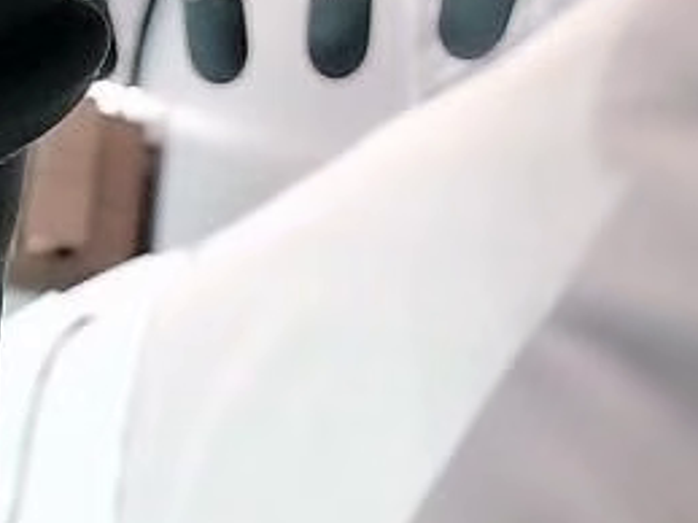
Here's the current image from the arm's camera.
Point (x=677, y=187) lies at roughly 398 millimeters from the camera.
distance from point (x=402, y=184) to point (x=384, y=459) is roughly 158 millimeters
The picture puts point (x=384, y=459) at a depth of 436 millimeters.
